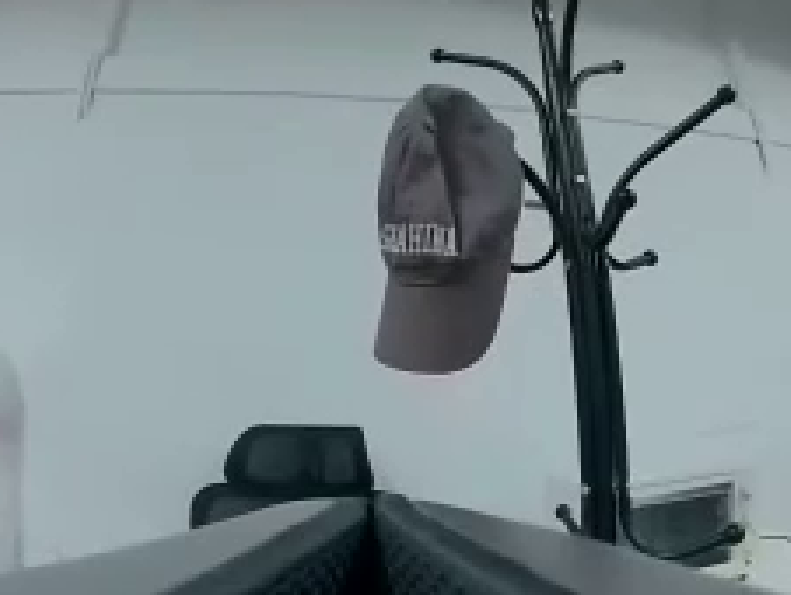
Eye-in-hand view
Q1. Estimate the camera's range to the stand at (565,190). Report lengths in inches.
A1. Roughly 24.7 inches

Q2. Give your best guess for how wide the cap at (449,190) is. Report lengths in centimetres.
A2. Roughly 12.8 centimetres

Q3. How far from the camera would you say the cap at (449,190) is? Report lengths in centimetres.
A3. Roughly 49.7 centimetres

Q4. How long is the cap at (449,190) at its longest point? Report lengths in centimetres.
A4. Roughly 29.1 centimetres

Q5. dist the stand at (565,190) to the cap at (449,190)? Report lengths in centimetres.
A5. Roughly 20.9 centimetres

